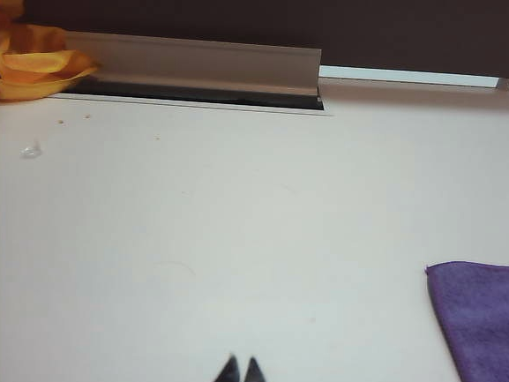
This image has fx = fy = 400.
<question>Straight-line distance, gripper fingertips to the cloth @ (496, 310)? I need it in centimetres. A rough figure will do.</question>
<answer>About 24 centimetres.</answer>
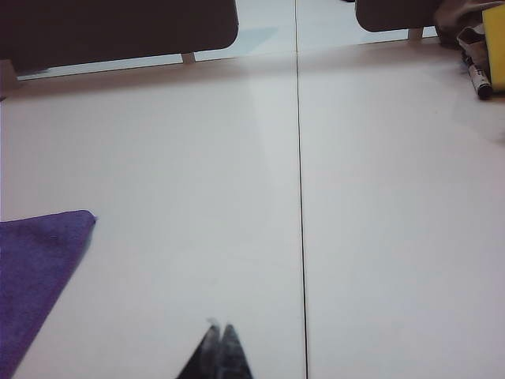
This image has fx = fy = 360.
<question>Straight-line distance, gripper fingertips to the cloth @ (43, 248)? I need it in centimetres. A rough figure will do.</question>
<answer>About 27 centimetres.</answer>
